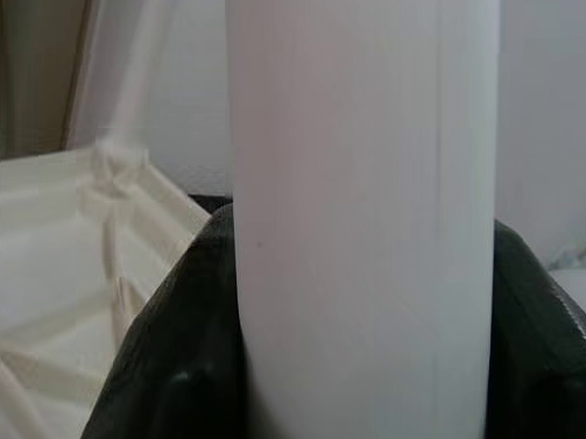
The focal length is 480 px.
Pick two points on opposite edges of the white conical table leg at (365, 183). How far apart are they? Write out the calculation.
Physical size: about 3.3 cm
Endpoints: (234, 183), (493, 183)
Apparent size = 493 - 234 = 259 px
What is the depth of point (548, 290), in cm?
6.1
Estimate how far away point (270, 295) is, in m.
0.058
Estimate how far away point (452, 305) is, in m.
0.057
